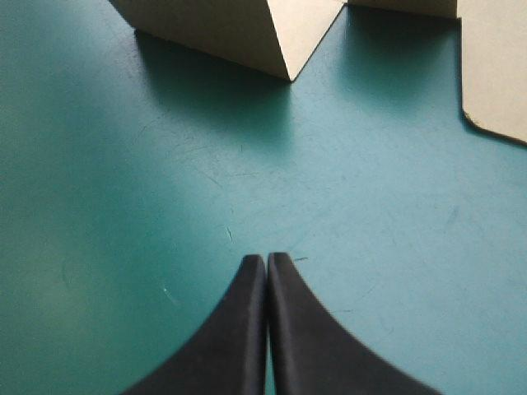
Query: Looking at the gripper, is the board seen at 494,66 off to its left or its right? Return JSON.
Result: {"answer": "right"}
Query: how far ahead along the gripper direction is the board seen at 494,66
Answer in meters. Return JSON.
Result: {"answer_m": 0.234}
